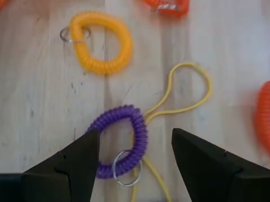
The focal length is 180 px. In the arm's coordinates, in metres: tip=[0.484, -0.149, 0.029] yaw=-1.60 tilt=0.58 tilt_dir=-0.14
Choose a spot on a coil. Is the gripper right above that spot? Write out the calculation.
Coil: at (122, 142)
Where the gripper would land: (127, 136)
Gap right in the picture ≈ -0.004 m
Gap up in the picture ≈ -0.004 m
Picture right, in the arm's axes = (cos(yaw), sin(yaw)) = (cos(-1.60), sin(-1.60)) = (-0.029, -1.000)
Picture up, in the arm's axes = (-sin(yaw), cos(yaw)) = (1.000, -0.029)
Move = gap right * picture right + gap up * picture up = -0.004 * (-0.029, -1.000) + (-0.004) * (1.000, -0.029) = (-0.004, 0.004) m
Goal = tip + move = (0.484, -0.149) + (-0.004, 0.004) = (0.480, -0.145) m
Distance to move = sqrt((-0.004)^2 + 0.004^2) = 0.006 m
Lined up (within 0.02 m)? 0.006 < 0.02, so yes
